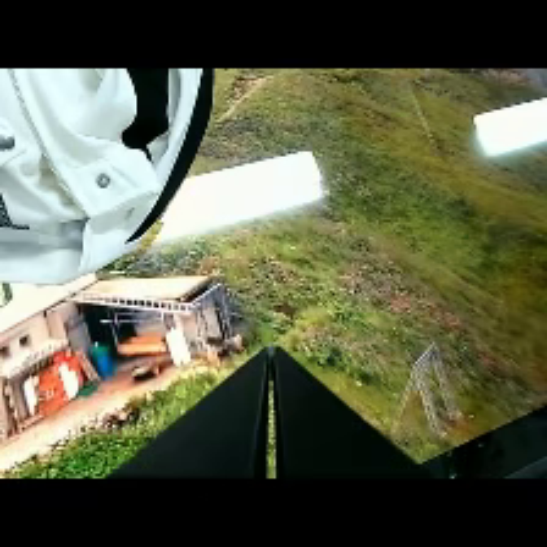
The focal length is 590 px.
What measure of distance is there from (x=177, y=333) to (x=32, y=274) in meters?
0.125

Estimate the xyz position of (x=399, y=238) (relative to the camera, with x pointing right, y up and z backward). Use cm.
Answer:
(13.7, 4.3, -55.7)

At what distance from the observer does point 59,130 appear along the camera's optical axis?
17.69 inches

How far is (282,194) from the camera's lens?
0.540m

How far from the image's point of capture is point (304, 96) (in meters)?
0.572

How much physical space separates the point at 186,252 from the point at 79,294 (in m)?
0.095

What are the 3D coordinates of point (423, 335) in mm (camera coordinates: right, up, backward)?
(155, -49, -539)

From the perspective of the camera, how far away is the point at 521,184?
1.990 ft

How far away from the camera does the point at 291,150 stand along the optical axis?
55.3cm

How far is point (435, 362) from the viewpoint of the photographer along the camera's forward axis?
1.756 ft

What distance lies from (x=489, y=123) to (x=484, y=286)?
0.595ft

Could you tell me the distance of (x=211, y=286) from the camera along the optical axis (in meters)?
0.503

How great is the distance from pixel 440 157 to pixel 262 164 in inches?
7.39

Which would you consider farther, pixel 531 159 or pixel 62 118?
pixel 531 159

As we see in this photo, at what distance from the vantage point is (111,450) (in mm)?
451

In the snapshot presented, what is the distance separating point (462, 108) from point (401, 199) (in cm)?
13.4

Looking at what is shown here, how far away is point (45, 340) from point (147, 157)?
0.172 metres

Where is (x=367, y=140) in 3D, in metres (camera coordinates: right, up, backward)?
(0.110, 0.140, -0.576)

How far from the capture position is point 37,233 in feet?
1.567
